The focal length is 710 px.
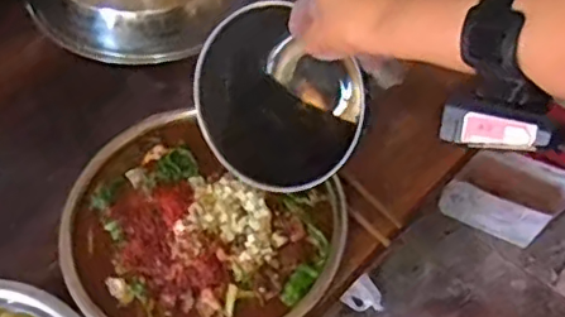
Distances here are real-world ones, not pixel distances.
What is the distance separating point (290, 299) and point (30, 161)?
407mm

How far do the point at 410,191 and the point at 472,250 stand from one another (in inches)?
31.78

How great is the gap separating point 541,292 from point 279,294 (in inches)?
40.84

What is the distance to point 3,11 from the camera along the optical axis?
0.988m

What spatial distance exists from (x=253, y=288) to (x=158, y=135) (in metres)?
0.202

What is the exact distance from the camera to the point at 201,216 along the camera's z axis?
0.684m

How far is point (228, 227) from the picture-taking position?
67.8cm

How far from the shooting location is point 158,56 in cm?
102.0

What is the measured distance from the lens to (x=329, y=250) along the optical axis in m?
0.682

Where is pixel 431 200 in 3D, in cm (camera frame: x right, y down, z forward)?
(33.4, 9.6, 159.7)

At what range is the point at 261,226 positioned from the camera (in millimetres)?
680

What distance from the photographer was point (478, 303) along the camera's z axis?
1.514 meters

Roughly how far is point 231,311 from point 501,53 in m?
0.352

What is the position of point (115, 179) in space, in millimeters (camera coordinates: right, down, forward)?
(-173, 23, 726)

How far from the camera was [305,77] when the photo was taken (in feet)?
2.281

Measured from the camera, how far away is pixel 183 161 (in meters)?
0.732

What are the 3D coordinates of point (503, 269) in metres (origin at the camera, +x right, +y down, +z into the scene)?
(0.483, 0.245, 1.549)

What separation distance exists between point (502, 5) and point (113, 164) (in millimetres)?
457
